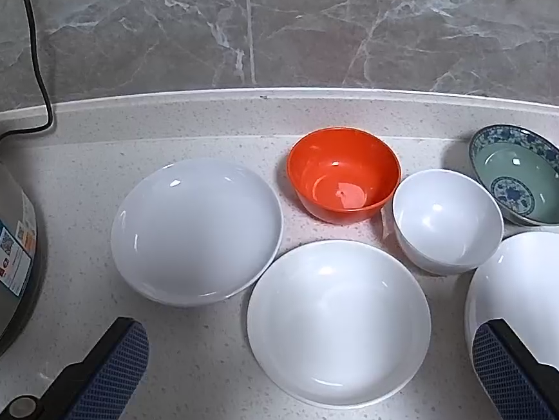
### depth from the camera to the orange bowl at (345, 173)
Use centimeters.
48.6 centimeters.

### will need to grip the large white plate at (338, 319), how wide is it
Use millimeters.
165 millimeters.

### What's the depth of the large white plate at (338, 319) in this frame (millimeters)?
348 millimeters.

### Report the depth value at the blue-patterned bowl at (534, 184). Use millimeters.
489 millimeters.

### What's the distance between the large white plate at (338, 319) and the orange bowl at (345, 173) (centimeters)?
20.2 centimeters.

